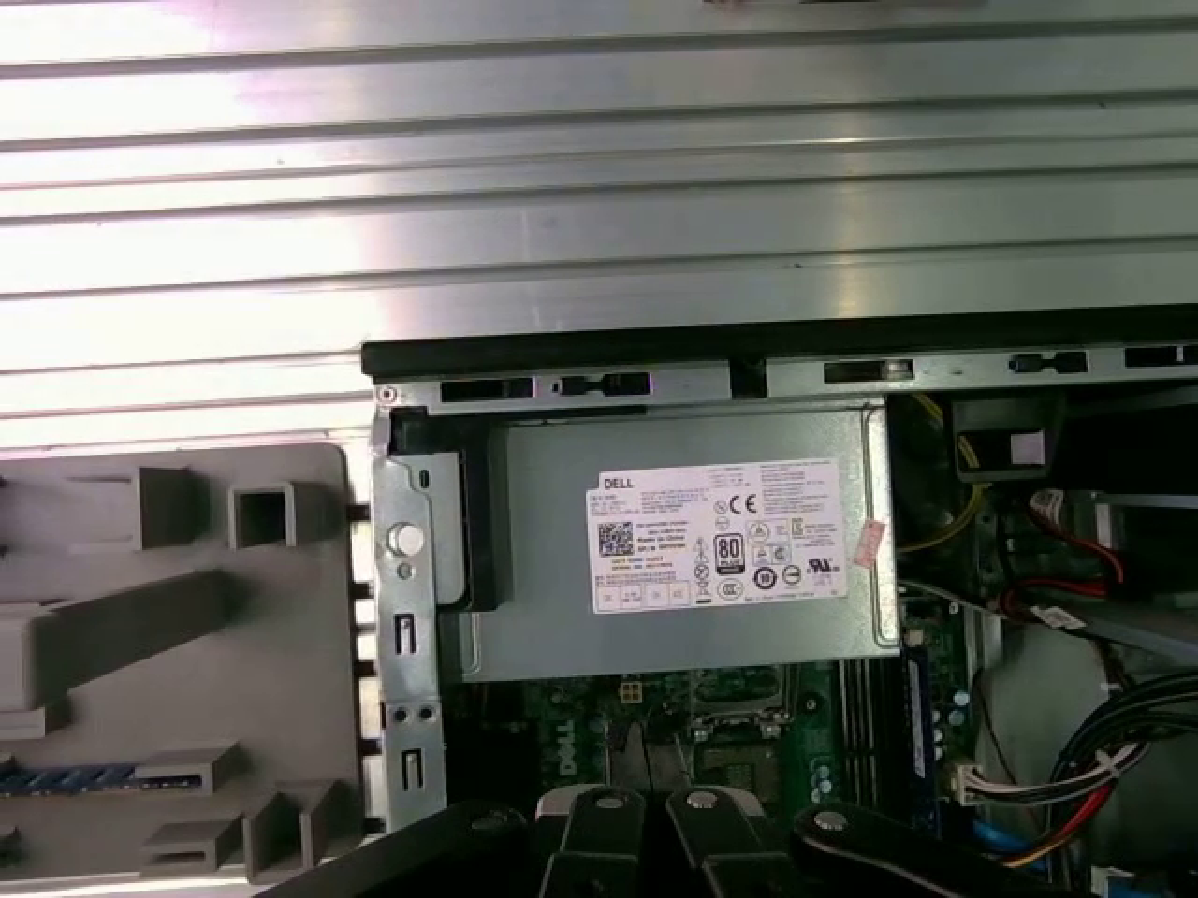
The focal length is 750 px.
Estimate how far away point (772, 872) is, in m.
0.082
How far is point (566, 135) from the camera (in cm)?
38.9
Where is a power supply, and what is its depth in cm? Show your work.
Position in the image: (684, 562)
Endpoints: (506, 549), (872, 526)
Span in the image = √((872 − 506)² + (549 − 526)²) = 367 px
True span ≈ 11.1 cm
Distance = focal length × true span / span in the image = 750 × 11.1 / 367 = 22.7 cm
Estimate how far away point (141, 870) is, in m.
0.345
